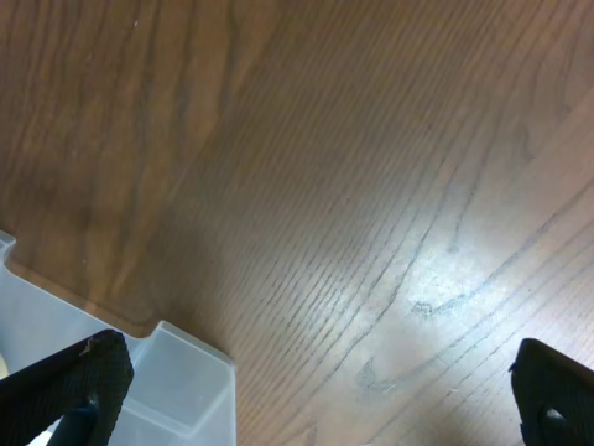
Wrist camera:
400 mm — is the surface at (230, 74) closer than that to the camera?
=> yes
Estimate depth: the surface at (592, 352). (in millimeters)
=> 308
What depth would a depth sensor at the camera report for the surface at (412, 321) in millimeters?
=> 291
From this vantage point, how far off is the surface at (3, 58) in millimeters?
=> 224
